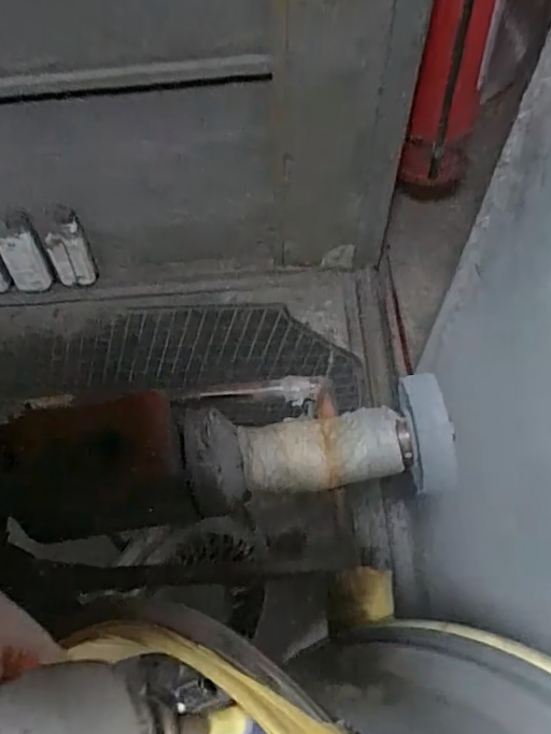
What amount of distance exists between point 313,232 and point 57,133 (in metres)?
0.661

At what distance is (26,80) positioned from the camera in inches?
43.40

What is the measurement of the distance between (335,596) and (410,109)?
1159 mm

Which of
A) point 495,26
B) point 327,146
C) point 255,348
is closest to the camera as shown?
point 495,26

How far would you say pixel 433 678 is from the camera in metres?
0.372

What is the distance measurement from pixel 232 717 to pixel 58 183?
1.298m

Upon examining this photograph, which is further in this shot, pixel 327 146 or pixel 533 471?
pixel 327 146

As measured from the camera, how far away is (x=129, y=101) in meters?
1.196

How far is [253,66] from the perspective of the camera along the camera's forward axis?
117.1 centimetres

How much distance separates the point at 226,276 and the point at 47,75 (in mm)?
639

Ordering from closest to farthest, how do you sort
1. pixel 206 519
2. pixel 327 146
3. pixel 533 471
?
pixel 206 519 < pixel 533 471 < pixel 327 146

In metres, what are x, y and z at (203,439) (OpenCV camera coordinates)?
(-0.059, 0.059, 0.485)

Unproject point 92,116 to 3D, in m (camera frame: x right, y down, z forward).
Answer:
(-0.367, -0.496, 1.198)

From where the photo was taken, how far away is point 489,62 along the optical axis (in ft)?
4.263

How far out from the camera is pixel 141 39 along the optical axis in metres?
1.074

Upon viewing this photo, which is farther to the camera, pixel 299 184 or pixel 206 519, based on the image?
pixel 299 184

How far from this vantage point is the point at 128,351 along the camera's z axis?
154.5 centimetres

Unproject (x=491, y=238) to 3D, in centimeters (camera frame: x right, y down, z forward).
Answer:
(26.0, -15.5, 76.4)

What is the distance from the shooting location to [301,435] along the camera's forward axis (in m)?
0.527

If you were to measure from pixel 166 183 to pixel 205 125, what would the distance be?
18.0cm

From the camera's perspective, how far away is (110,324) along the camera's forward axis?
1.530 meters

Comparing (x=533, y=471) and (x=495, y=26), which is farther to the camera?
(x=495, y=26)

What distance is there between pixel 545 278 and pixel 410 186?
940 mm
